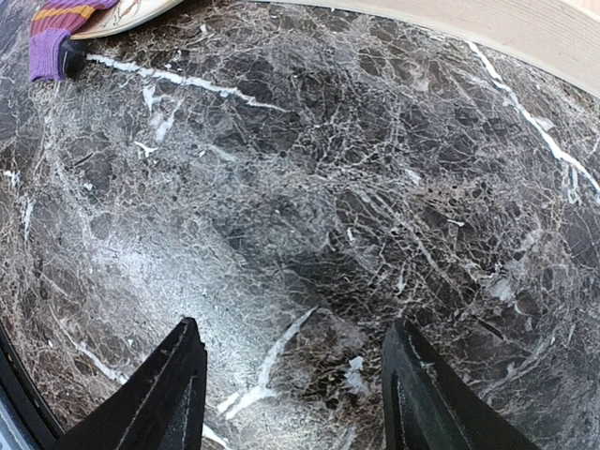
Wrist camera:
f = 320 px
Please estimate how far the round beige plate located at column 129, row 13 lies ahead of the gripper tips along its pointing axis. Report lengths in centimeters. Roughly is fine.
In the gripper's forward direction, the gap from the tips to the round beige plate located at column 129, row 13 measures 18 centimeters.
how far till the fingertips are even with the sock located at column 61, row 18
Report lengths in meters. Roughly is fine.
Only counting the approach direction, the sock located at column 61, row 18 is forward of the fingertip plane by 0.17 meters.
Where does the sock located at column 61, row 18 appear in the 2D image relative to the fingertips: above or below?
The sock located at column 61, row 18 appears above the fingertips in the 2D image.
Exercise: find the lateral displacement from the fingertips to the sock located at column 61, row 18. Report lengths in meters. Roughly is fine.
The lateral move that lines the hand up with the sock located at column 61, row 18 is 0.17 meters to the left.
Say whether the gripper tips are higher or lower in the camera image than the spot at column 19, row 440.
The gripper tips are higher in the camera image.
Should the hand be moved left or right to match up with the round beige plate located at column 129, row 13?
In this image, the round beige plate located at column 129, row 13 sits on the gripper's left.
